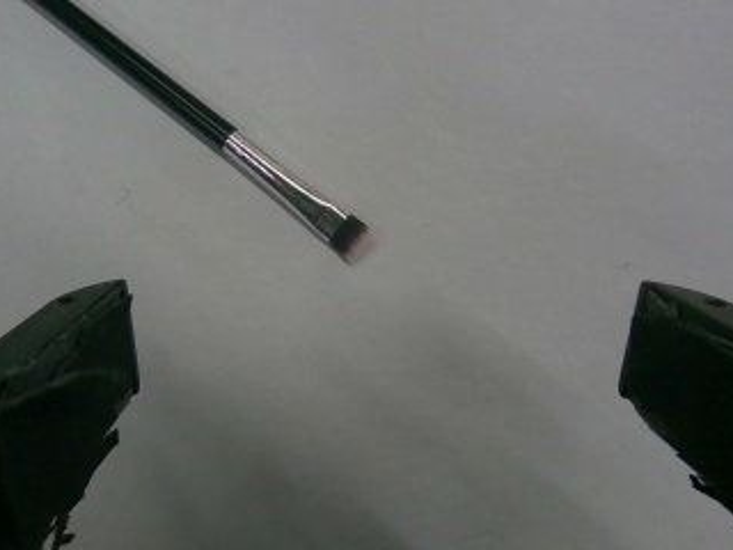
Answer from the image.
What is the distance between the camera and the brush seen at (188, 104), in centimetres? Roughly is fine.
14
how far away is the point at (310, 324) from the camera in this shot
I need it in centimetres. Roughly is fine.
14
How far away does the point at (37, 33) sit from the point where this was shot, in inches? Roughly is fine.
6
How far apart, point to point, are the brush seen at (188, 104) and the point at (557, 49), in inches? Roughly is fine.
4
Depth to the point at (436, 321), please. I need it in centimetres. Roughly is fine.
14
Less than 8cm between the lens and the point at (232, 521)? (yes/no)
no
